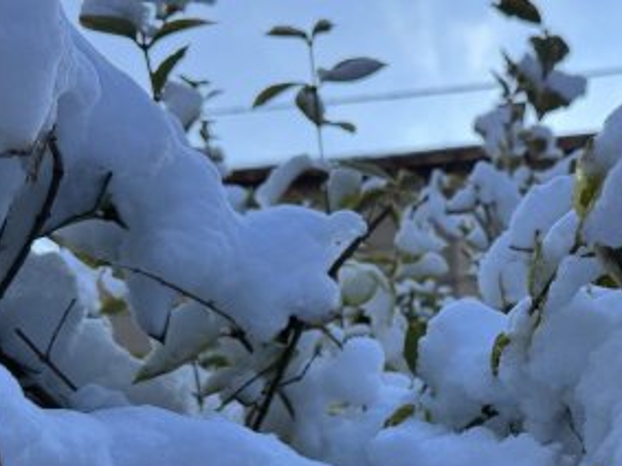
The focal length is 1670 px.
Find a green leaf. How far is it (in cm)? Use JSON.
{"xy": [350, 71], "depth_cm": 147.0}
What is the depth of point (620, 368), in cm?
95.3
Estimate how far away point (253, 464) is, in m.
1.041
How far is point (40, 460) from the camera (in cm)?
91.1
